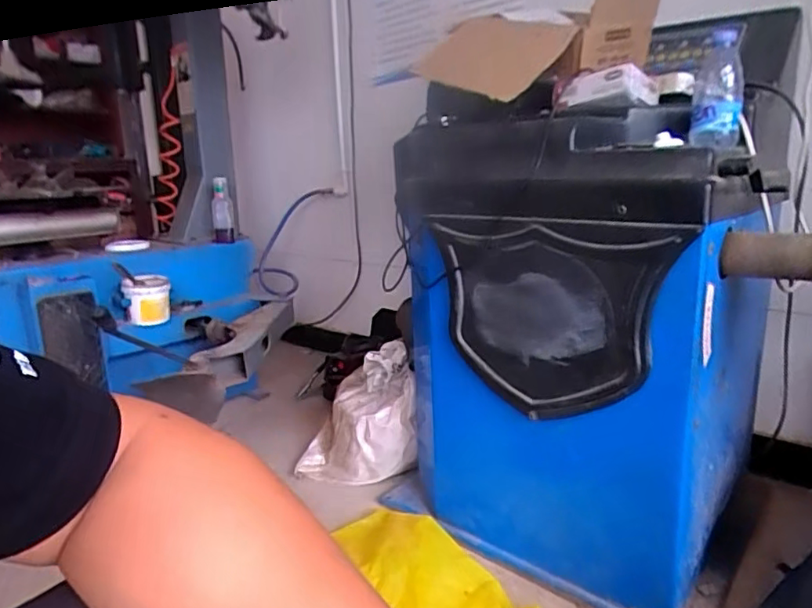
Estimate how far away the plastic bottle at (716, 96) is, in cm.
87.5
